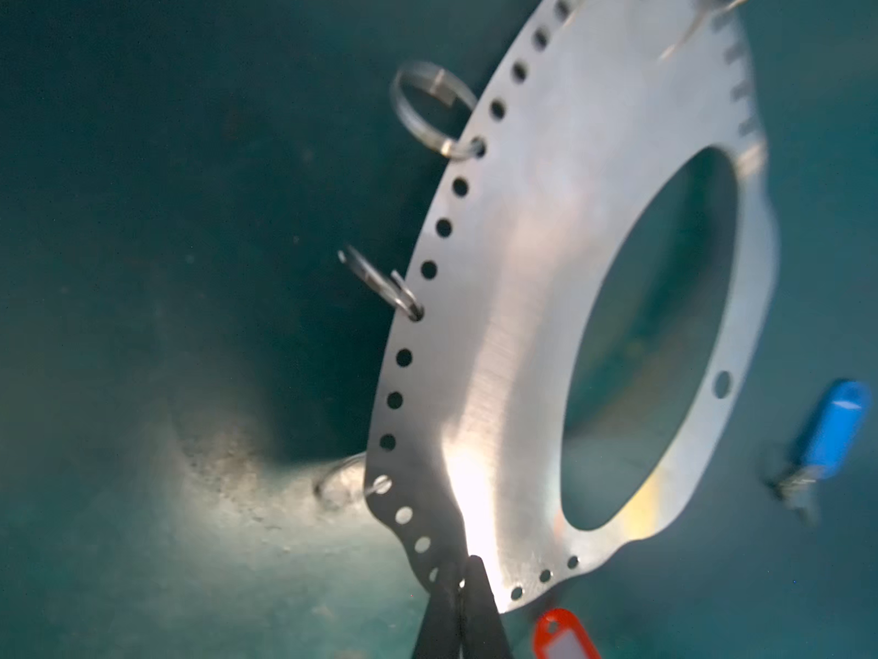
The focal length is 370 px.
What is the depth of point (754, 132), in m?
0.12
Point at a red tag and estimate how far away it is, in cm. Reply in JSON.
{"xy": [562, 630], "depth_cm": 16.0}
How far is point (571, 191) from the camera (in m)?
0.10
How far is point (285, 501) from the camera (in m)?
0.11
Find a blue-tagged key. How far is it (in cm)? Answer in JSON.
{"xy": [844, 408], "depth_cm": 17.9}
